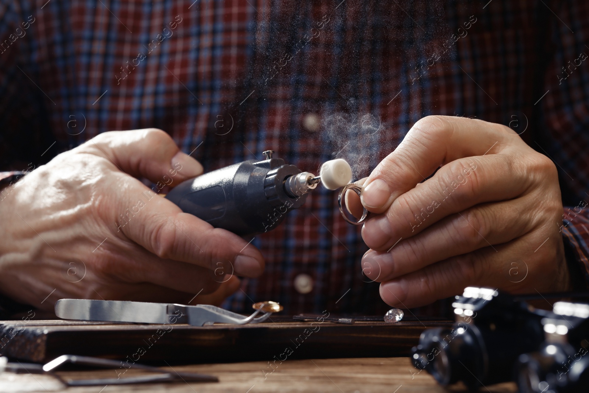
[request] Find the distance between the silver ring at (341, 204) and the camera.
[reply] roughly 36.1 centimetres
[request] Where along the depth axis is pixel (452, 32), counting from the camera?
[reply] roughly 51.0 centimetres
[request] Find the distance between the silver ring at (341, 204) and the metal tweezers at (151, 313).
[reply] roughly 11.6 centimetres
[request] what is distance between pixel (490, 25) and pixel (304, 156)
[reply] roughly 17.6 centimetres
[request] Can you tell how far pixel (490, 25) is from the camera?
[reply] roughly 51.5 centimetres
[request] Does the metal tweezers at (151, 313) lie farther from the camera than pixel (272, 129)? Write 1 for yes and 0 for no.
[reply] 0
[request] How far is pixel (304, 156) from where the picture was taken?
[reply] roughly 51.2 centimetres
